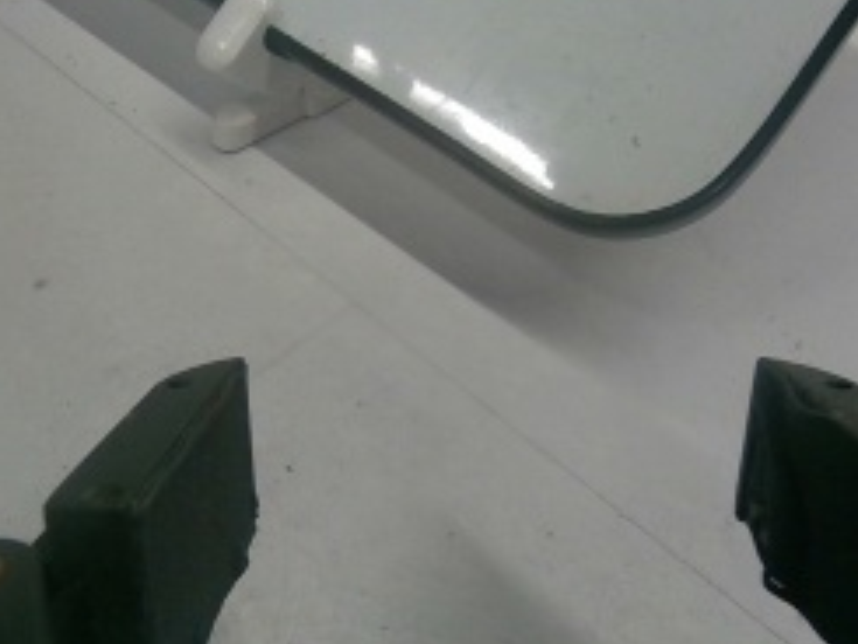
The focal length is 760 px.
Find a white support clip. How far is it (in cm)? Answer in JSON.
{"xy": [292, 96], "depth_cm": 20.2}
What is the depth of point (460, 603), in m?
0.138
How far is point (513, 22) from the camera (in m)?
0.164
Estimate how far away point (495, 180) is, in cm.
16.5
